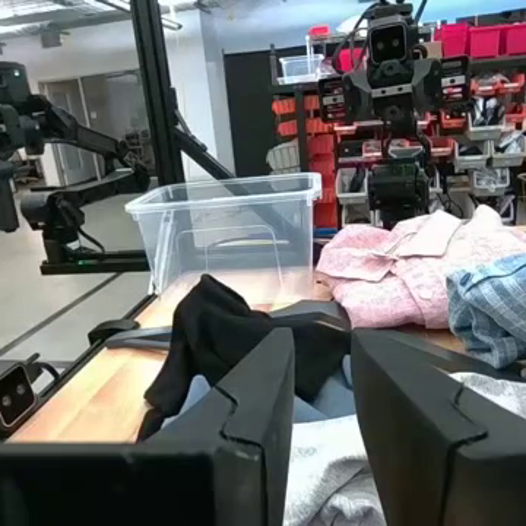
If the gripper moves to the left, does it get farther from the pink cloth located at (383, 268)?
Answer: Yes
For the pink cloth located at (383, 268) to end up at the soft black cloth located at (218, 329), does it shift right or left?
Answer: left
